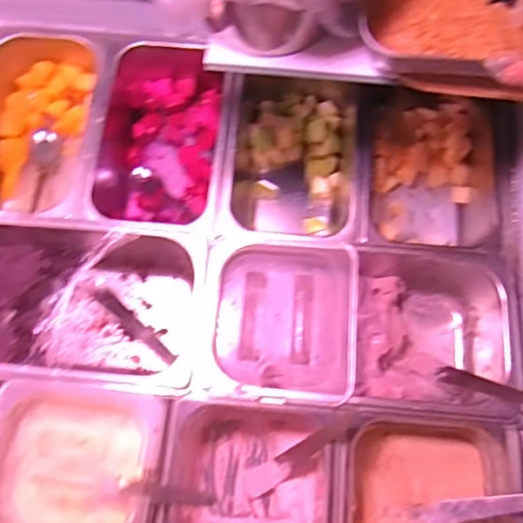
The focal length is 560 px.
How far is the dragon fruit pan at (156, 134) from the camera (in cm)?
72.6
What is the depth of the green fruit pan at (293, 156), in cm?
71.6
